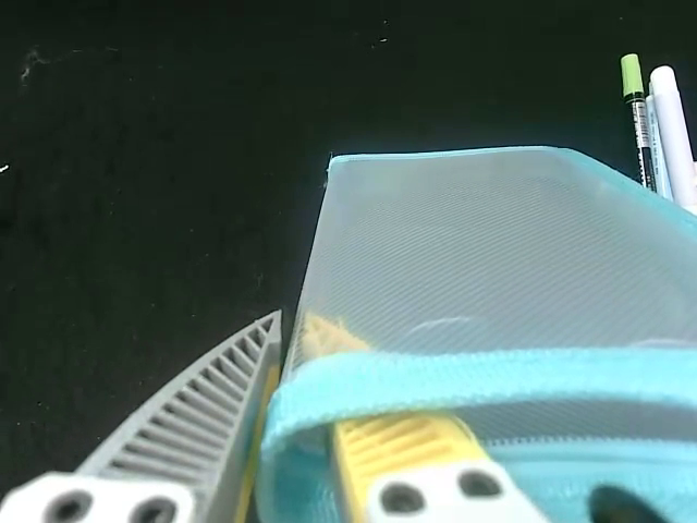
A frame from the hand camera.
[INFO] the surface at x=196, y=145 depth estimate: 41.2 cm.
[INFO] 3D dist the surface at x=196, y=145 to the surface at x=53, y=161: 12.2 cm.
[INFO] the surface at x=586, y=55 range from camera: 39.6 cm.
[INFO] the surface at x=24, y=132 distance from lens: 42.7 cm.
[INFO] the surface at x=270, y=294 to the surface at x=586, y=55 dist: 31.3 cm.
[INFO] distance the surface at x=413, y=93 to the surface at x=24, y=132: 33.3 cm.
